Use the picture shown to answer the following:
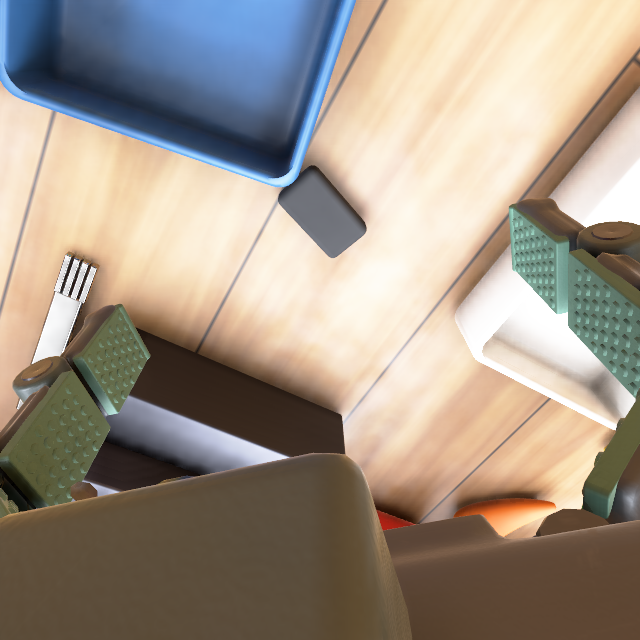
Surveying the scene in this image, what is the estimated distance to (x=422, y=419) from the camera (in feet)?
1.173

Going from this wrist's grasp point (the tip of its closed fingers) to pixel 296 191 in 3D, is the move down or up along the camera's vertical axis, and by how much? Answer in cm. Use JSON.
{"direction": "up", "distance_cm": 5.6}

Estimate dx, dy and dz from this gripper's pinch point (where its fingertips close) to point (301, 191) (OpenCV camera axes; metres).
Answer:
(-0.008, -0.056, 0.081)

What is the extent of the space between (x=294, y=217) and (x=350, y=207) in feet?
0.103

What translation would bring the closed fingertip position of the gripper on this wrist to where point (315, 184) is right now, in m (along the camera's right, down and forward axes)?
(-0.001, -0.059, 0.080)

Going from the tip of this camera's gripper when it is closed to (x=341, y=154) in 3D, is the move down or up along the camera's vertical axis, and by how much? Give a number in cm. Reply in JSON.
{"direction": "up", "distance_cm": 7.7}

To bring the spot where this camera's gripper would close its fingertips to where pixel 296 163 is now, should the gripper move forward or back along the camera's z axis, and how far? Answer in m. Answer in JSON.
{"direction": "forward", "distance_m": 0.044}

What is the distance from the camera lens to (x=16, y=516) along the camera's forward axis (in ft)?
0.119

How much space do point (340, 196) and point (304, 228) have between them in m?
0.026

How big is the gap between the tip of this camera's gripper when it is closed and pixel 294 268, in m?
0.122

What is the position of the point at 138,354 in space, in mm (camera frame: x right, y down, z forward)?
(-67, 13, 177)

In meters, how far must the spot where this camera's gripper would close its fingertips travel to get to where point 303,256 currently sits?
0.119

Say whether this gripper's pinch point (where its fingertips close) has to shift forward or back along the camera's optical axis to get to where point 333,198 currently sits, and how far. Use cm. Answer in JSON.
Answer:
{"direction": "forward", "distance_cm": 8.4}

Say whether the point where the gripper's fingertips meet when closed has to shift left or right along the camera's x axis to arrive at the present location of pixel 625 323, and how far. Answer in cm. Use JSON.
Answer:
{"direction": "right", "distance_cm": 6.8}

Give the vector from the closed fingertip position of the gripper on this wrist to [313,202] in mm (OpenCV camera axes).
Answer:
(-2, -51, 85)

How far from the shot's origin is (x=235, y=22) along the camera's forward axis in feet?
0.729

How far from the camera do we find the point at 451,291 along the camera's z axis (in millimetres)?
302

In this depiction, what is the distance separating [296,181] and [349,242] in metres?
0.045

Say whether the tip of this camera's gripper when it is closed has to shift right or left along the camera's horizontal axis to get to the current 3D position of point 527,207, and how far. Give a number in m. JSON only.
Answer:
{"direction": "right", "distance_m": 0.067}

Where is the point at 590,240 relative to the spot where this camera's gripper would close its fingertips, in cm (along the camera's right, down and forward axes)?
(7.1, -0.8, -4.9)
